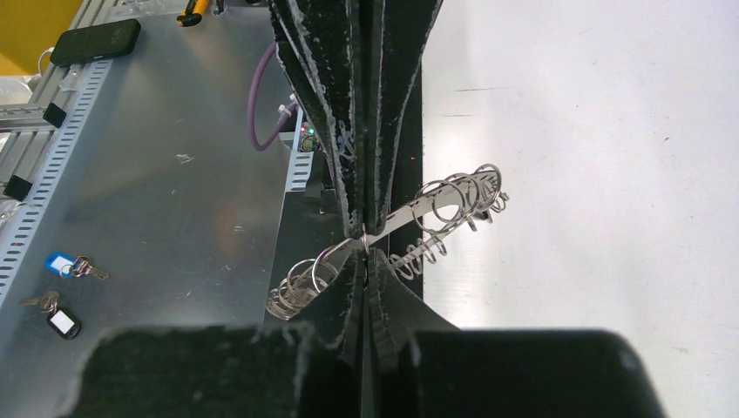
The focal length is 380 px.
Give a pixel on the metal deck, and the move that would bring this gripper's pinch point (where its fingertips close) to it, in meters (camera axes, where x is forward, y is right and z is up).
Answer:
[174,157], offset (0.353, -0.261, 0.092)

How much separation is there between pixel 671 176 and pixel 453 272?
255 mm

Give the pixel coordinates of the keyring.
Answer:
(440, 202)

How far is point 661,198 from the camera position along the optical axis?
387 mm

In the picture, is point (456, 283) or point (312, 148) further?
point (312, 148)

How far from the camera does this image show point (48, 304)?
43.5 cm

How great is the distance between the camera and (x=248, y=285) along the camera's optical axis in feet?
1.35

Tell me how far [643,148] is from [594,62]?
0.439 ft

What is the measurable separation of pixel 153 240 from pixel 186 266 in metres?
0.06

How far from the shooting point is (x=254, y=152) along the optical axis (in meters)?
0.49

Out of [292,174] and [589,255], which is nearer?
[589,255]

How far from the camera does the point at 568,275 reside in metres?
0.37

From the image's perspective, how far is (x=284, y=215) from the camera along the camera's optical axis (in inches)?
17.33

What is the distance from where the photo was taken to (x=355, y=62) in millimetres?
97

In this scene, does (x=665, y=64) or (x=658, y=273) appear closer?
(x=658, y=273)

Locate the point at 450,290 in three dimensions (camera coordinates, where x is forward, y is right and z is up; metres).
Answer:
(0.379, 0.081, -0.079)

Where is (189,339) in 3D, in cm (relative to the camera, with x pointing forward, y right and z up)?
(3.3, -1.6, -1.1)

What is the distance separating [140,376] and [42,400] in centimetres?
52.0

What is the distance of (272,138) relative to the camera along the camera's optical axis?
479mm
